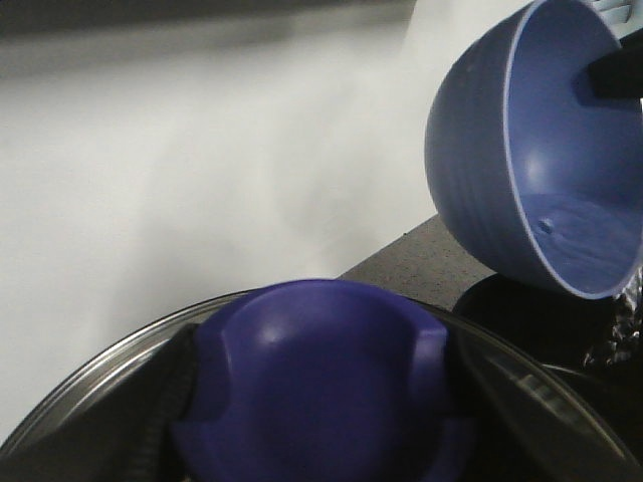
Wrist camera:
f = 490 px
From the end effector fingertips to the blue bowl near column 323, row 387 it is two centimetres.
